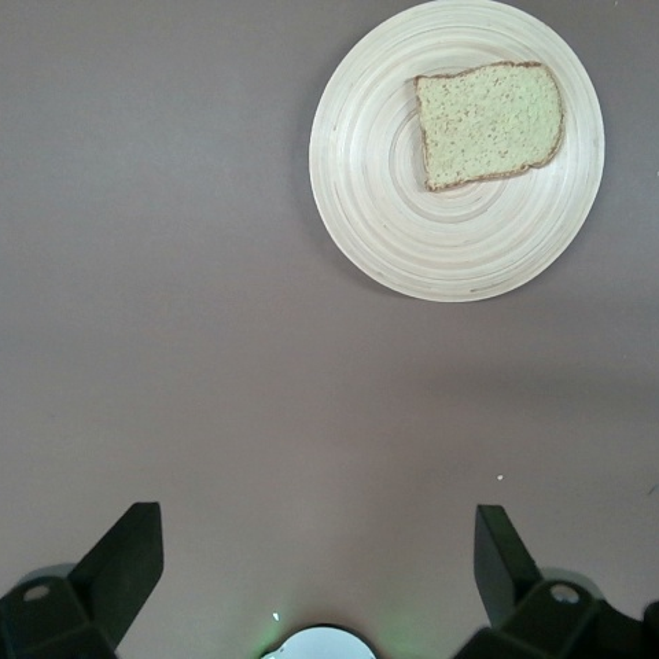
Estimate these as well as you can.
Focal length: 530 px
What is the position of the bread in cm, measured from the camera along the axes x forward, y left, z up?
54.6, -14.5, 22.5
